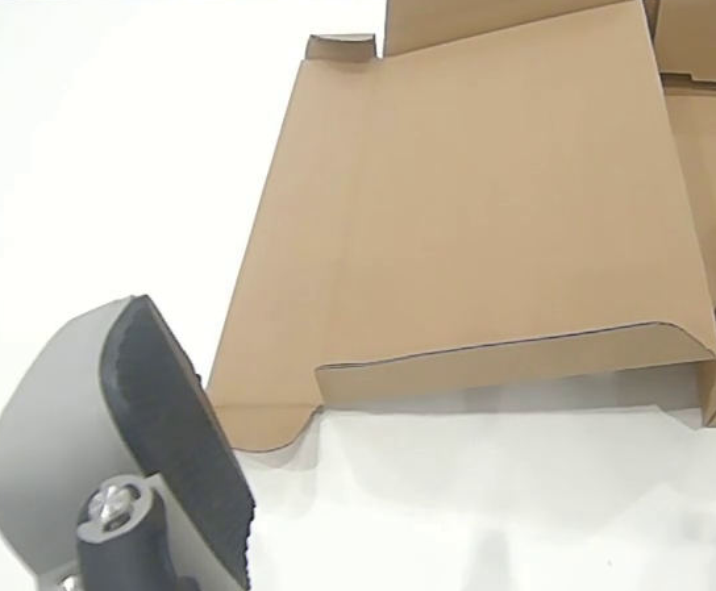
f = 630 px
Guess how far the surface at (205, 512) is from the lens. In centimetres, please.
~10.8 cm
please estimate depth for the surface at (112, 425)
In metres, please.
~0.098 m
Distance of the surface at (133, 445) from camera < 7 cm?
no
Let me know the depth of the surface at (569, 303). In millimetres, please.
~313 mm
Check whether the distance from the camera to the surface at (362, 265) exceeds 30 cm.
yes
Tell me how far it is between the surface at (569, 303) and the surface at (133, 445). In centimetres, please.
~25.7 cm
